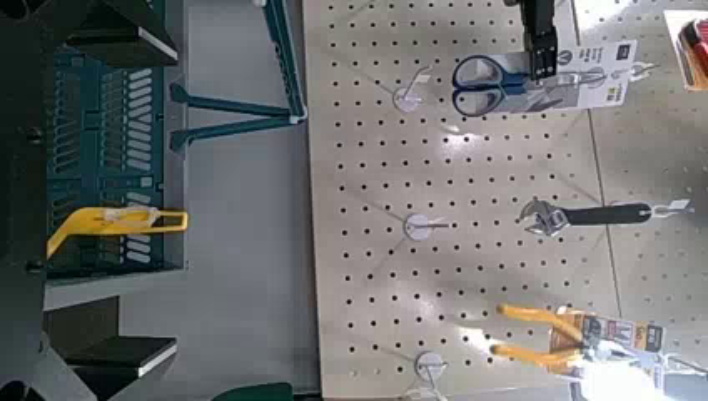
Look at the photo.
Guess how far the scissors at 498,81 is from the lens. (in centimetres) Leave out the unit.
41.6
If I'm looking through this camera, how far away is pixel 513,338, in centimetres? Leave out the unit.
46.5
Checking: how far is pixel 566,169 from my camera right now, in centimetres? Leave out the unit.
49.8
I need the actual distance from pixel 640,308 to the scissors at 498,81, not the on-screen one. (in centimetres) Leave out the unit.
36.3
